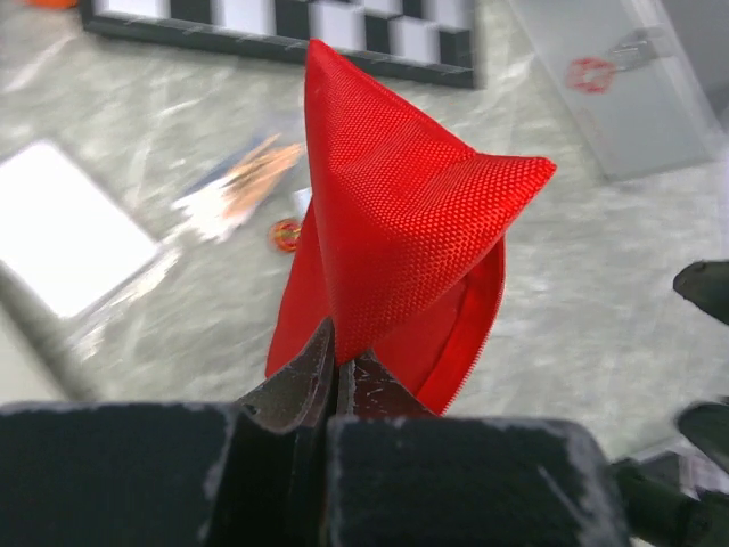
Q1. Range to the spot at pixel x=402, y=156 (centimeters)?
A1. 12.5 centimeters

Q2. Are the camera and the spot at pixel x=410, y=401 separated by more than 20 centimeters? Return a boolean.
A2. false

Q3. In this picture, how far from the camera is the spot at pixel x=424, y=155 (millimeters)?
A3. 123 millimeters

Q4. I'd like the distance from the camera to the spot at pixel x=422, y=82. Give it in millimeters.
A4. 386 millimeters

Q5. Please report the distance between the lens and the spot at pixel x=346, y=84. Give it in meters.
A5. 0.156 meters

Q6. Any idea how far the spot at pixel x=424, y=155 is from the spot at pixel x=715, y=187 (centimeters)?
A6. 67.1 centimeters

